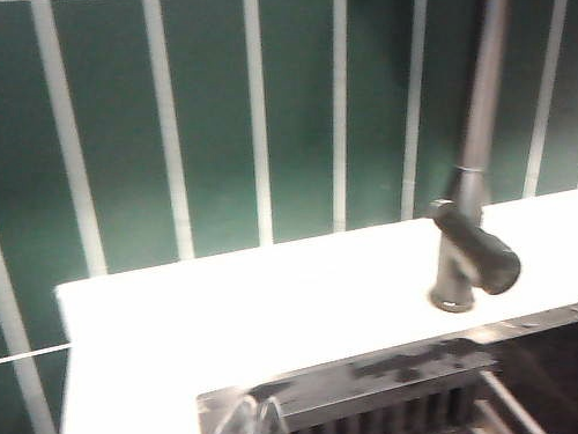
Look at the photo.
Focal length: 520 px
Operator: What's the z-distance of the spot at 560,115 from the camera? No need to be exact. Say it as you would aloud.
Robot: Fifty-six centimetres.
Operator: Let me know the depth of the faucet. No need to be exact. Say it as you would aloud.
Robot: Forty-one centimetres.
